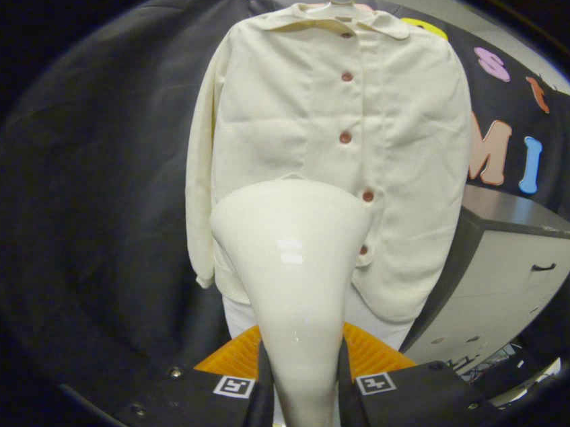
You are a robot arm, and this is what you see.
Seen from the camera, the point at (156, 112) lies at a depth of 37.2 cm.
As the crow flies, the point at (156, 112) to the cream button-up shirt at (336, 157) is 42.9 cm.
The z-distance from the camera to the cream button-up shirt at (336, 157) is 22.4 cm.
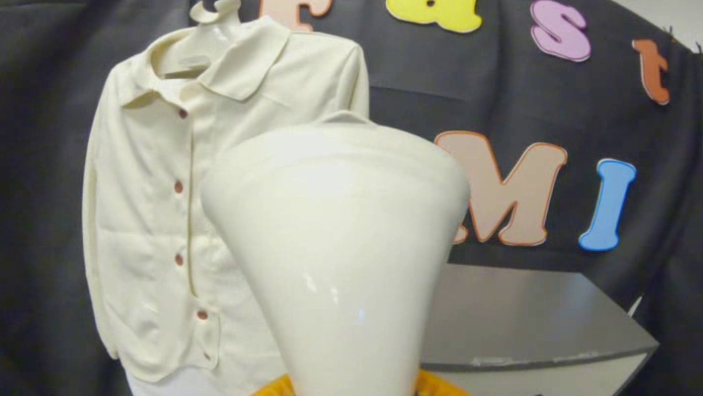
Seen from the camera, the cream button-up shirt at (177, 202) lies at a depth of 31.6 cm.
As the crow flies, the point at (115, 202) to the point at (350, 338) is 38.6 cm.
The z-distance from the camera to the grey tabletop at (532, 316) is 37.8 cm.
